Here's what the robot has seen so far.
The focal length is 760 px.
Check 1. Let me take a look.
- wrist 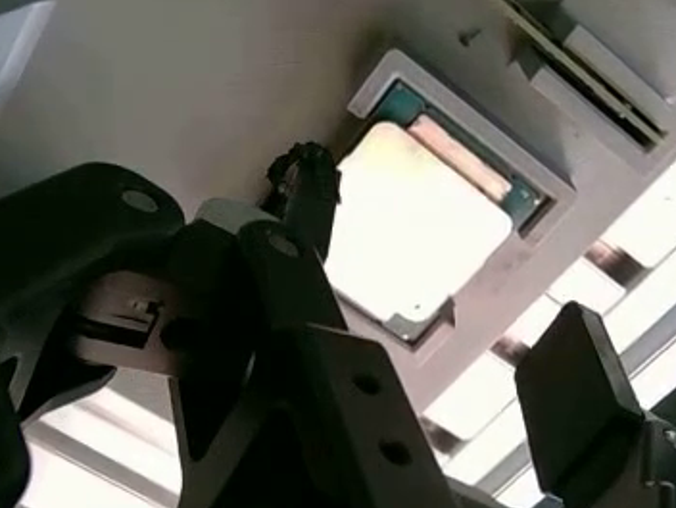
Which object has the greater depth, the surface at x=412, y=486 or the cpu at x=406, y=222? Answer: The cpu at x=406, y=222.
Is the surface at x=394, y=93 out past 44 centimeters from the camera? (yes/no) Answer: No.
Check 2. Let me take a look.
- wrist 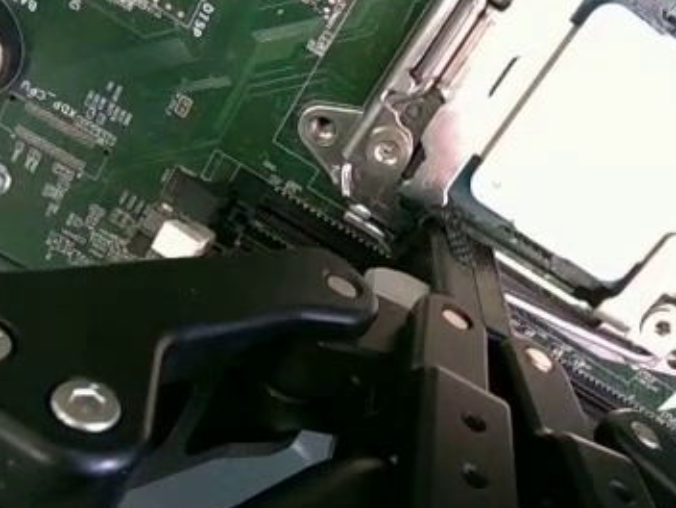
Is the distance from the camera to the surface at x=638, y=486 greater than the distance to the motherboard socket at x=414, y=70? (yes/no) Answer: No.
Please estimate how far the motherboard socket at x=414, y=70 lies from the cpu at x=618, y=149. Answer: 4.1 centimeters.
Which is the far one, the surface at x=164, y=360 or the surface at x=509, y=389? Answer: The surface at x=509, y=389.
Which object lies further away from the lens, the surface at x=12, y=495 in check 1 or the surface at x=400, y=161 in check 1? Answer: The surface at x=400, y=161 in check 1.
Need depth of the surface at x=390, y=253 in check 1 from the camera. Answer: 19.0 centimeters.
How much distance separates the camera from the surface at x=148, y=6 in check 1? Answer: 18.4 centimeters.
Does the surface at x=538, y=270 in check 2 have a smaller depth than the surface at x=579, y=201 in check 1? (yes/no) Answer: Yes.
